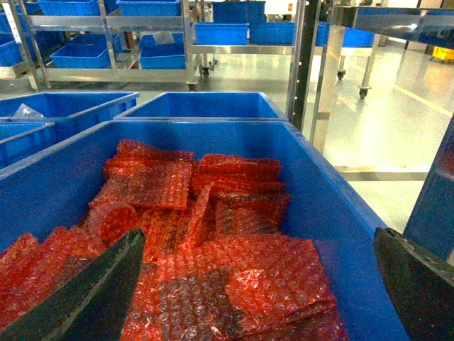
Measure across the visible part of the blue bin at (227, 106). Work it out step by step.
Real size ~ 34.8 cm
Edge pixels: (138, 106), (276, 106)
Size in the image = 276 - 138 = 138 px
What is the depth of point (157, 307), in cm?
23.4
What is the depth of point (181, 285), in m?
0.25
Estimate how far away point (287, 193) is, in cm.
44.8
